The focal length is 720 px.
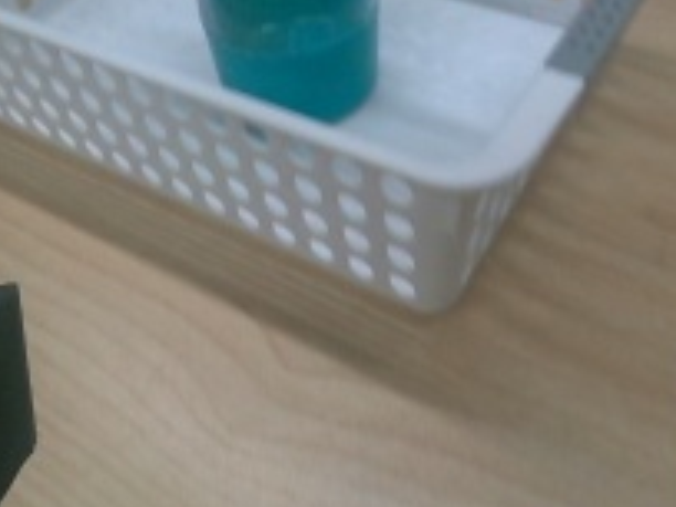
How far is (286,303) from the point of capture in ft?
0.762

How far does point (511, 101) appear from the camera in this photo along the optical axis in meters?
0.277

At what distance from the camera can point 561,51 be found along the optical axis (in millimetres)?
182

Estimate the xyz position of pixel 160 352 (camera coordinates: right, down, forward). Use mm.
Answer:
(-56, 31, 225)

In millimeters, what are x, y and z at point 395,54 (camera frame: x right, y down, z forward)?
(23, -82, 299)

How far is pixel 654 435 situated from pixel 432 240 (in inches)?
3.21

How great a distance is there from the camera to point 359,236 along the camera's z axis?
0.204 metres

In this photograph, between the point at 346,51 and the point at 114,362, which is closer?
the point at 114,362

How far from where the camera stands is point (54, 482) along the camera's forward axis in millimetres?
202

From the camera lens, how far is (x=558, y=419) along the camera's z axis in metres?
0.203

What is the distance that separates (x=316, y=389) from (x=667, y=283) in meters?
0.113

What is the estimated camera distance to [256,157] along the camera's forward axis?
200 millimetres

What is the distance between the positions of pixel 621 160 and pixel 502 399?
0.103 metres

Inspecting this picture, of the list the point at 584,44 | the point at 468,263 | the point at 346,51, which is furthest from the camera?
the point at 346,51

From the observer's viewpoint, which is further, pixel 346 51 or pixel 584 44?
pixel 346 51

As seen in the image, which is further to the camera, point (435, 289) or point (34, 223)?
point (34, 223)

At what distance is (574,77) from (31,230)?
193 mm

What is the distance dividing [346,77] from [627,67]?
0.363 ft

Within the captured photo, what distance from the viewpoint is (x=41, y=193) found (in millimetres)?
270

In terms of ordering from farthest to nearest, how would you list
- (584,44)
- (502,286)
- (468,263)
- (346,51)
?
(346,51)
(502,286)
(468,263)
(584,44)

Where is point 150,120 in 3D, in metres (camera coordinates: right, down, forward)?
(-0.057, -0.040, 0.218)

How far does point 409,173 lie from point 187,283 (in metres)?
0.106

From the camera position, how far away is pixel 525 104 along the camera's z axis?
0.171 m
